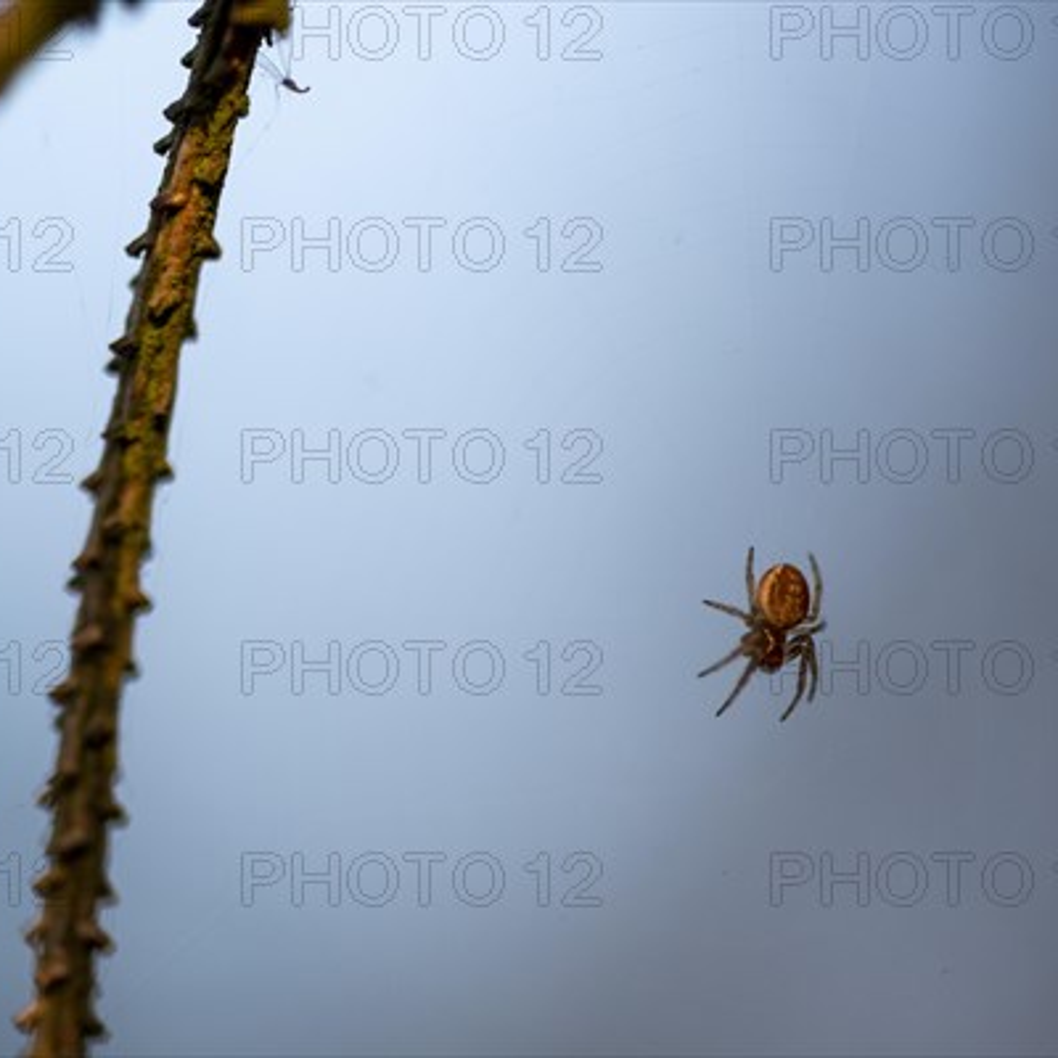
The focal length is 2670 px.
1. Quick question, how long is the brown spider at [776, 628]?
1.3 cm, roughly.
2. distance camera the brown spider at [776, 628]
18.7 cm.
3. Jaw opening for the brown spider at [776, 628]?
That'd be about 0.8 cm.
